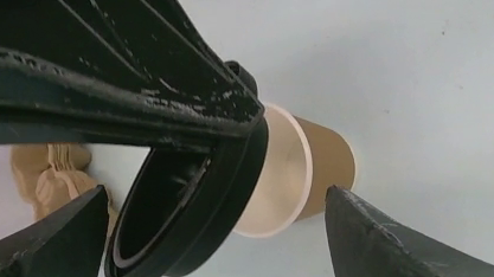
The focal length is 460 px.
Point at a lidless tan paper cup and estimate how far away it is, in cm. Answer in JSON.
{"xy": [309, 159], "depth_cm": 27.4}
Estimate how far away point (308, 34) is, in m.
0.380
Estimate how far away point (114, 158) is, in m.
0.557
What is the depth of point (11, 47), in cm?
10.9
